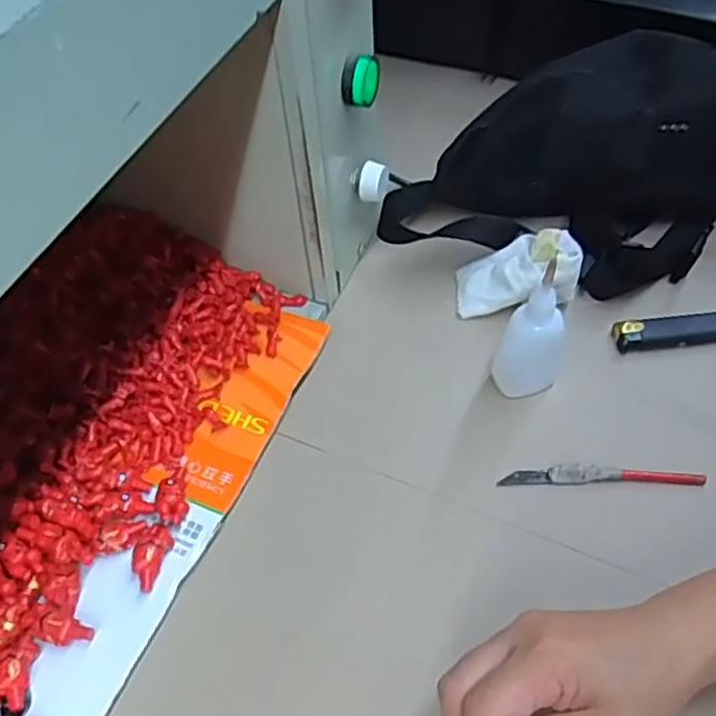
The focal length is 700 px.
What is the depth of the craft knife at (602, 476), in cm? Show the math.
Edge pixels: (500, 479), (707, 477)
Actual size parallel to the image plane ≈ 12.6 cm
Size in pixels = √((707 - 500)² + (479 - 477)²) = 207 px
Distance from the camera = focal length × actual size / size in pixels = 700 × 12.6 / 207 = 42.6 cm
